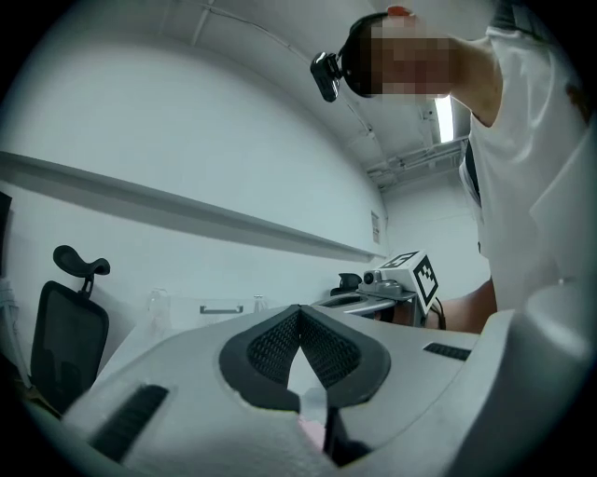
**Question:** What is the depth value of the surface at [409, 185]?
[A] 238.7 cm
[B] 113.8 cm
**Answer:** [A]

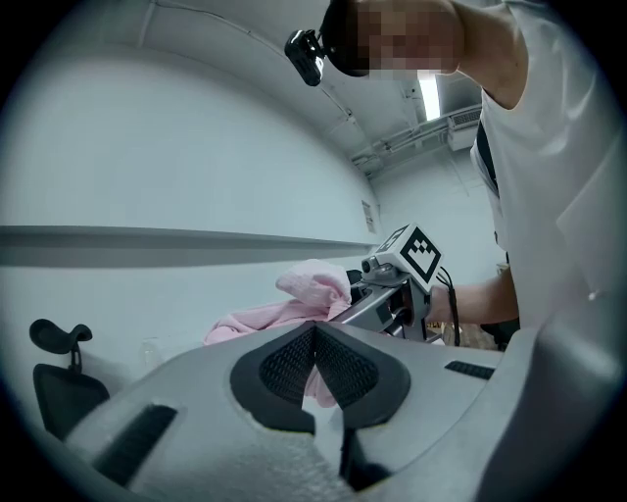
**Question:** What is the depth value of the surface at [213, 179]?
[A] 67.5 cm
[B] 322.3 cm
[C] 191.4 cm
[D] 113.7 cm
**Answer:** [A]

